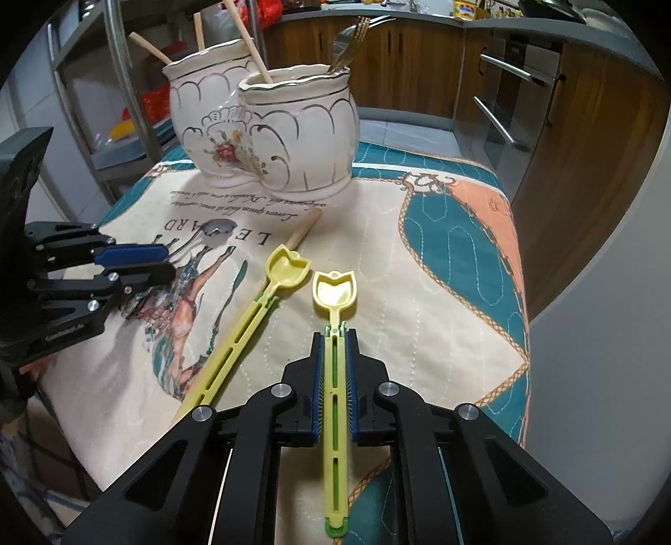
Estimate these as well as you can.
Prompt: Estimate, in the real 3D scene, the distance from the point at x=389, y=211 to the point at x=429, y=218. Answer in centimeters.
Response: They're about 3.0cm apart.

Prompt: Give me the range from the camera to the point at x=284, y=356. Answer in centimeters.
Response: I'd say 12.7cm.

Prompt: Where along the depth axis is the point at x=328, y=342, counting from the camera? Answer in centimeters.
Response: It's about 12.2cm away.

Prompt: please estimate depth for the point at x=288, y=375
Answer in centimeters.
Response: Close to 8.7cm.

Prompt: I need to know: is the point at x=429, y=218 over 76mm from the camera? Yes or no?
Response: Yes

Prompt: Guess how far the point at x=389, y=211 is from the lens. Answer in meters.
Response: I'd estimate 0.187m.

